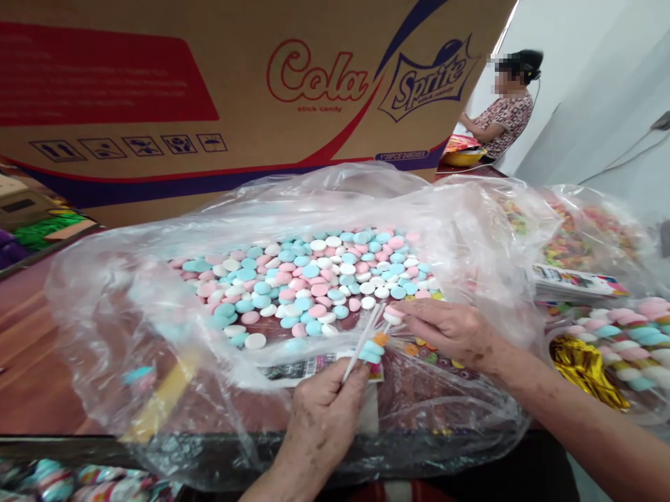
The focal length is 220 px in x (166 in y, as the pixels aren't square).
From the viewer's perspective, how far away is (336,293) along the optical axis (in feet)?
1.13

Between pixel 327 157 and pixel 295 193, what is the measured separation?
5.86 inches

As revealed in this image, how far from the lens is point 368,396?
0.25 metres

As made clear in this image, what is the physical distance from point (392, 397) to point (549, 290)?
0.992 feet

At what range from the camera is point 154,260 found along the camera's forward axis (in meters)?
0.38

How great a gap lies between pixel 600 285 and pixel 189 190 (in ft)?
2.34

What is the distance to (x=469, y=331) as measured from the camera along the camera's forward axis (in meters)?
0.19

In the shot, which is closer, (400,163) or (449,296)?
(449,296)

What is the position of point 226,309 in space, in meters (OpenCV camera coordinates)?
(-0.148, 0.109, 0.331)

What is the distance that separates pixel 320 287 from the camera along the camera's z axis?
0.35 m

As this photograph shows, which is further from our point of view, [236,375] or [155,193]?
[155,193]

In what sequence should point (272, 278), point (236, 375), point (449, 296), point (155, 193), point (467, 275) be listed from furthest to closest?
1. point (155, 193)
2. point (272, 278)
3. point (449, 296)
4. point (467, 275)
5. point (236, 375)

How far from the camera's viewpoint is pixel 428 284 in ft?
1.13

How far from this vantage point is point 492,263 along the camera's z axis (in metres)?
0.23

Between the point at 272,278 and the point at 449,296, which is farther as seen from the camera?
the point at 272,278

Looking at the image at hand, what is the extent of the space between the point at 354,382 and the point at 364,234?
25.2 centimetres

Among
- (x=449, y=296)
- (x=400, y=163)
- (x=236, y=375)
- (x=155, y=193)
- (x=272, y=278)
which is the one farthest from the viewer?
(x=400, y=163)

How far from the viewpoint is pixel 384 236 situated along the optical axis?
35.8cm

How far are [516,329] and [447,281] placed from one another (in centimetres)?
10.5

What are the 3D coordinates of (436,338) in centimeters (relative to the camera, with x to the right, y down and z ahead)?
(10.4, 11.8, 21.2)

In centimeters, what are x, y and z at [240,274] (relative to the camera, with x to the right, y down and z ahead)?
(-14.3, 4.7, 36.2)

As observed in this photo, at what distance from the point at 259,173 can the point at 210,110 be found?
4.81 inches

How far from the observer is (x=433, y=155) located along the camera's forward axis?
0.48 m
